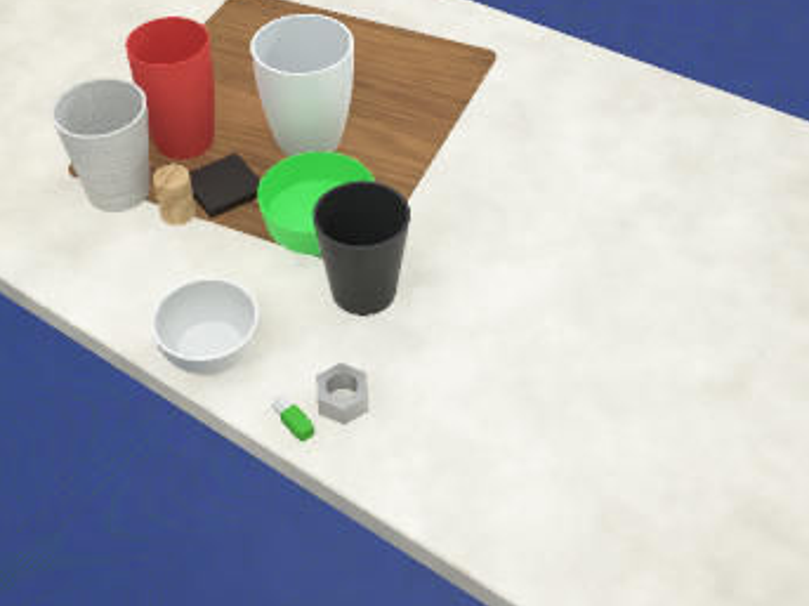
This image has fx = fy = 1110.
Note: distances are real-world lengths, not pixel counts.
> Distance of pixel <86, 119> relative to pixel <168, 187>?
4.3 in
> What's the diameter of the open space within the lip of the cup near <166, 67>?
2.9 in
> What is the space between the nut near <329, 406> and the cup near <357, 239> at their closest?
2.4 in
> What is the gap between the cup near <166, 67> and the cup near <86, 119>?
0.4 in
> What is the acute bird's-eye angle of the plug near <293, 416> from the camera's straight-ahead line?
40 deg
